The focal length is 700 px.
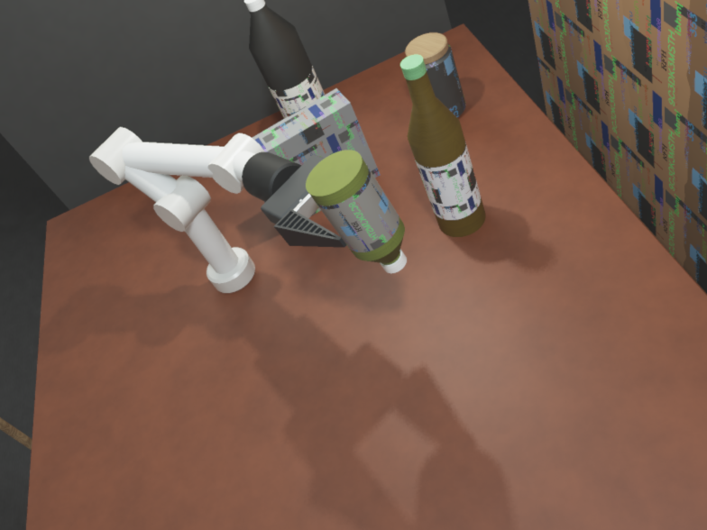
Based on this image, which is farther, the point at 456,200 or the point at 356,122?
the point at 356,122

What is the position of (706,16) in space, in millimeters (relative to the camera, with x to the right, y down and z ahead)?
(451, -317, 893)

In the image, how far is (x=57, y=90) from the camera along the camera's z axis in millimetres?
1482

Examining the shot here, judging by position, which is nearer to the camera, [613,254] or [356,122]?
[613,254]

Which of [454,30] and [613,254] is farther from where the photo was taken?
[454,30]

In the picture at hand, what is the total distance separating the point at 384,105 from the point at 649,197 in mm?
535

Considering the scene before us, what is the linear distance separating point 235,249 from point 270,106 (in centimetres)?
57.1

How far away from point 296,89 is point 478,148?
336mm

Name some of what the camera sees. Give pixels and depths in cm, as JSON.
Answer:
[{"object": "bottle", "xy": [358, 209], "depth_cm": 73.3}]

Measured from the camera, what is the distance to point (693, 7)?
2.989ft

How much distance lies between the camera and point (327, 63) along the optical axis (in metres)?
1.609

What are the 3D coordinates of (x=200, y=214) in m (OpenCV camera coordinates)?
(-0.236, -0.077, 1.076)

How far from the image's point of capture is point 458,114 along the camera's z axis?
126.2 cm

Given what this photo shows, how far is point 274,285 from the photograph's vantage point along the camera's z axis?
1.155 m

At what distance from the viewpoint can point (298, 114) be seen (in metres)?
1.152

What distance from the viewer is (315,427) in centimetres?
95.3

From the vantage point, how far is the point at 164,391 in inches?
42.75

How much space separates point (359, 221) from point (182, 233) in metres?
0.672
